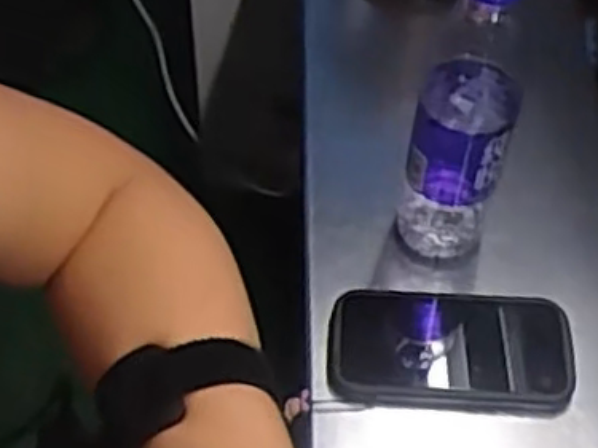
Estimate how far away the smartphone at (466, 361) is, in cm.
65.7
